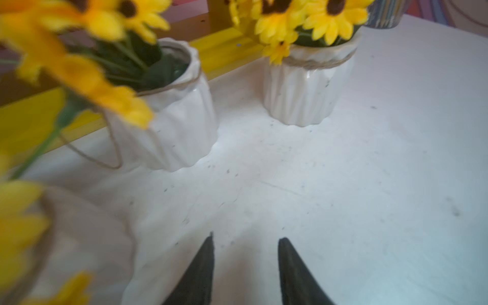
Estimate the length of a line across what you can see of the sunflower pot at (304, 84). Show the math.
Actual size ~ 7.6 cm
Edge pixels: (307, 47), (323, 118)
Apparent size = sqrt((323 - 307)**2 + (118 - 47)**2) = 73 px
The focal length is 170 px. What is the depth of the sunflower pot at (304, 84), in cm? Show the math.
Distance from the camera = focal length * actual size / apparent size = 170 * 7.6 / 73 = 17.7 cm
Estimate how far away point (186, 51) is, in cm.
14.6
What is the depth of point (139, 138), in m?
0.131
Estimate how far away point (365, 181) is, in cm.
15.8
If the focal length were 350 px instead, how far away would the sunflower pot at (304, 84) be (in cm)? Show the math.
Distance from the camera = focal length * actual size / apparent size = 350 * 7.6 / 73 = 36.4 cm
